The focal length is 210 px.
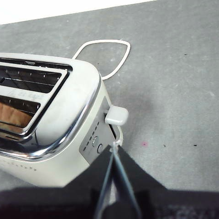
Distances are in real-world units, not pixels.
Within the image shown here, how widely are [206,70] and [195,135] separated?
0.556ft

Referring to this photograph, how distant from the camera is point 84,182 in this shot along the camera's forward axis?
83 mm

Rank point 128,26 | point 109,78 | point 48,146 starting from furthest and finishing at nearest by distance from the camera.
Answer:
point 128,26, point 109,78, point 48,146

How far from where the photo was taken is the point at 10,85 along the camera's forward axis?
360mm

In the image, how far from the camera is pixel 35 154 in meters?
0.218

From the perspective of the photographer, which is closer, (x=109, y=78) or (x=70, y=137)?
(x=70, y=137)

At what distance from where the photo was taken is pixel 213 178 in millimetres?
324

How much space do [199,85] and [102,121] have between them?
265 mm

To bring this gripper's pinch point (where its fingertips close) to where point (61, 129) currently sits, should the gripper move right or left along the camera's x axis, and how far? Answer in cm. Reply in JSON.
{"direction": "left", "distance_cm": 5.6}

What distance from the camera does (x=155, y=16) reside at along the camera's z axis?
2.044 feet

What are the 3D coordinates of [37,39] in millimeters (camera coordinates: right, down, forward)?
(-243, -234, 704)

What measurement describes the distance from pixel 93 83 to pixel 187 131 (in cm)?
22.0

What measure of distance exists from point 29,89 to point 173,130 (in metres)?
0.269

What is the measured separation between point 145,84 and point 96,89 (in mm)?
242

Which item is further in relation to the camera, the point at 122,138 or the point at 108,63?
the point at 108,63

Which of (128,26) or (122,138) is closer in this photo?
(122,138)

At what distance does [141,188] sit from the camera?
80mm

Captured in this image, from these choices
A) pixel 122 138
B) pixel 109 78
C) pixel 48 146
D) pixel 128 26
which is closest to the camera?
pixel 48 146

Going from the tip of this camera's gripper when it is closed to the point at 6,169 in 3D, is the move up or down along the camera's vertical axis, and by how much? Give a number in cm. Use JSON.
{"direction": "down", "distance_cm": 6.2}

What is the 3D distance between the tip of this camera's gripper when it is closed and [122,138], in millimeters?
237

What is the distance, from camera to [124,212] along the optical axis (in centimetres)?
8.1

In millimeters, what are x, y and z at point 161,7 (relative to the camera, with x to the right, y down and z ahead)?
(163, -322, 645)

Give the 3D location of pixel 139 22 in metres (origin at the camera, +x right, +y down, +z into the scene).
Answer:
(0.091, -0.265, 0.625)

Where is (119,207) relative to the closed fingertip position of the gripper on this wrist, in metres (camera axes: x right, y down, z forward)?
(-0.001, 0.015, -0.049)

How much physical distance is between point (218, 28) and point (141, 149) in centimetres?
38.6

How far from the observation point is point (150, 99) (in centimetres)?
44.5

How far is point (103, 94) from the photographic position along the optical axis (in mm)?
270
